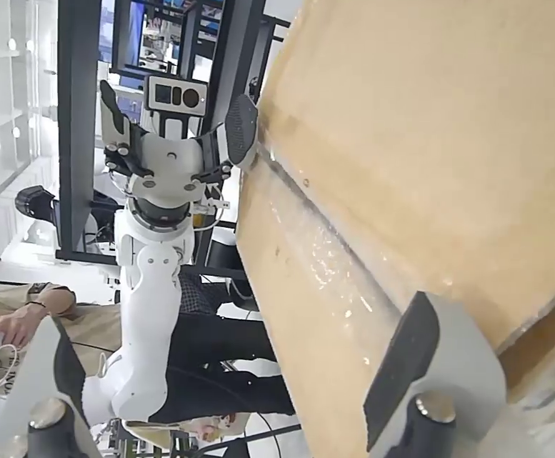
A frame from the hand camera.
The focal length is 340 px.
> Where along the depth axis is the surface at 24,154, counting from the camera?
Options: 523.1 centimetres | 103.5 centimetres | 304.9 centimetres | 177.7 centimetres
523.1 centimetres
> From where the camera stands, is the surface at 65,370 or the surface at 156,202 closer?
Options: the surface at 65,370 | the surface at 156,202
the surface at 65,370
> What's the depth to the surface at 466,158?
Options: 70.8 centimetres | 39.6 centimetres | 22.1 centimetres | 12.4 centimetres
12.4 centimetres
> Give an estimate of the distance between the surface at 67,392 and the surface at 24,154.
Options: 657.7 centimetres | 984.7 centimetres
657.7 centimetres
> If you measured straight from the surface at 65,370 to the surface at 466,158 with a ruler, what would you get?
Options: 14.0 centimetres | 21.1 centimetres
14.0 centimetres
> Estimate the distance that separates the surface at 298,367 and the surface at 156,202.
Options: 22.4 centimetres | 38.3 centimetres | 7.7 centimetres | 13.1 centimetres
22.4 centimetres
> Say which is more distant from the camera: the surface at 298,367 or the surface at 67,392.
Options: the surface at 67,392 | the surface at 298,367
the surface at 298,367
